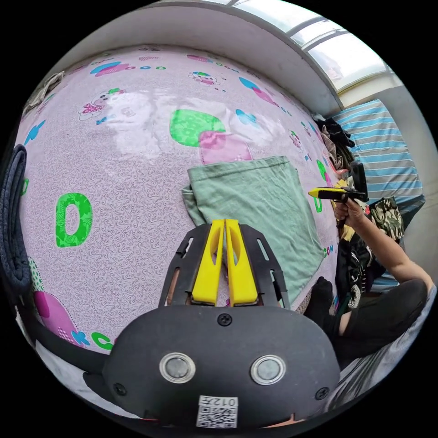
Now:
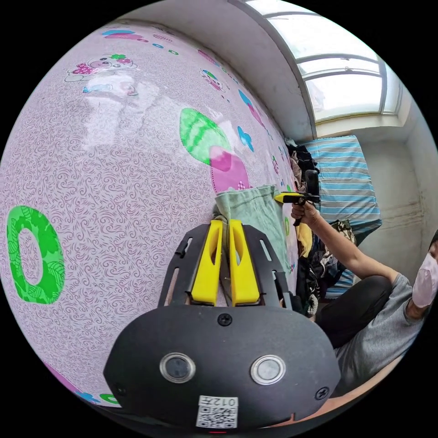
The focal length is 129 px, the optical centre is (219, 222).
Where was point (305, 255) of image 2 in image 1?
[347, 238]
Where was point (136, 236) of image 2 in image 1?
[136, 202]
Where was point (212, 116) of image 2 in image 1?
[203, 108]
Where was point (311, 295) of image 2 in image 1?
[354, 286]
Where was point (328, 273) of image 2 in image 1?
[375, 261]
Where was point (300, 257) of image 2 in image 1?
[341, 239]
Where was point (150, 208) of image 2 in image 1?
[146, 184]
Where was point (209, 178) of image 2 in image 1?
[198, 157]
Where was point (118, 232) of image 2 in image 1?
[125, 200]
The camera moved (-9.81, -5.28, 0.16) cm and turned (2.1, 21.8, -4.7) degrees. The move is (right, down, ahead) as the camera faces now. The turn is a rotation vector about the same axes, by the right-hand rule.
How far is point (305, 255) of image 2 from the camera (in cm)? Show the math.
Match in image 1: (347, 238)
Lens distortion: too large to triangulate
Estimated depth ≈ 73.0 cm
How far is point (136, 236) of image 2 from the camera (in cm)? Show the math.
Match in image 1: (136, 202)
Lens distortion: too large to triangulate
Estimated depth ≈ 11.4 cm
